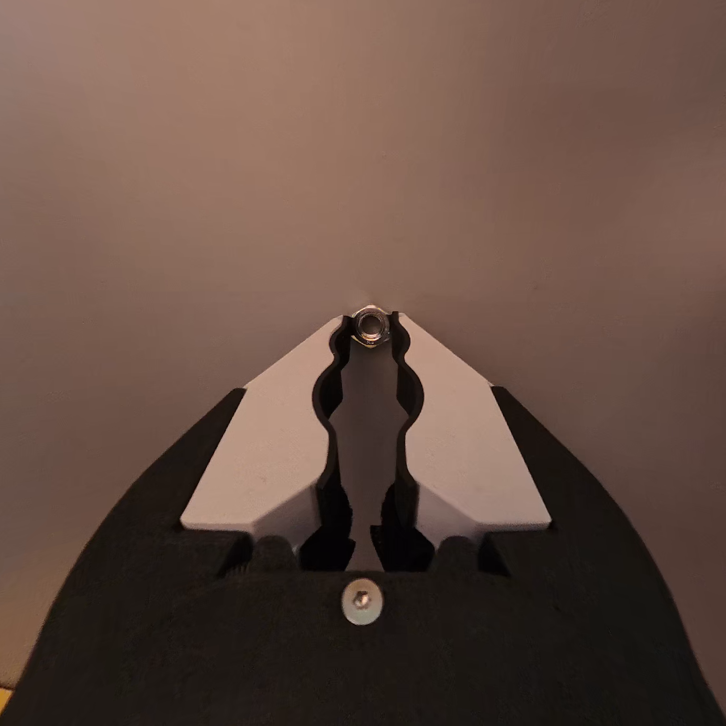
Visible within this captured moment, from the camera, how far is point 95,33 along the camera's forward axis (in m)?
0.14

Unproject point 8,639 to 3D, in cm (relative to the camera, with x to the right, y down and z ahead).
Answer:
(-18.8, 14.7, 20.3)

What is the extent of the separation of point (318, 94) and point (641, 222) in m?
0.14

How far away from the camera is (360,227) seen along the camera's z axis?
147 millimetres

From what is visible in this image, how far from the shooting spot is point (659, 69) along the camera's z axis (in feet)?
0.42

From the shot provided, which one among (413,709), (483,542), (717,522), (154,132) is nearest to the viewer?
(413,709)

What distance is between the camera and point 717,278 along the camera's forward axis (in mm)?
145

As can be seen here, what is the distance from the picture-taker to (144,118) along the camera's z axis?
14.1cm

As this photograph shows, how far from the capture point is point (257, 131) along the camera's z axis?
0.14m

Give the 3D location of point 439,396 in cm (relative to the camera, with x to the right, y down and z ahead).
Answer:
(2.0, 0.8, 9.2)

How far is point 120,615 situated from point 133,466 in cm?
14.3

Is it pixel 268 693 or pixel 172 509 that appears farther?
pixel 172 509

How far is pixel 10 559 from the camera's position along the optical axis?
0.19m

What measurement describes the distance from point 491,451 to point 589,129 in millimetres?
139

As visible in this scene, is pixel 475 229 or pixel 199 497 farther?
pixel 475 229

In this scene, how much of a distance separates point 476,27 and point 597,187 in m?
0.08

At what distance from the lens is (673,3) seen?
0.12 m

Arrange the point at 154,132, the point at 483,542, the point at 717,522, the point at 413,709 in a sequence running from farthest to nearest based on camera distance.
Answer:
the point at 717,522 > the point at 154,132 > the point at 483,542 > the point at 413,709

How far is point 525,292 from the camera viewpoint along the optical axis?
0.493ft

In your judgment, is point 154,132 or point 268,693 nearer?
point 268,693

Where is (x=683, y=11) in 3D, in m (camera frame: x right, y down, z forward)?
(0.118, -0.129, 0.124)

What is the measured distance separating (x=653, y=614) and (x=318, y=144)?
0.16m

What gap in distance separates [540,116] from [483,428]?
129 millimetres
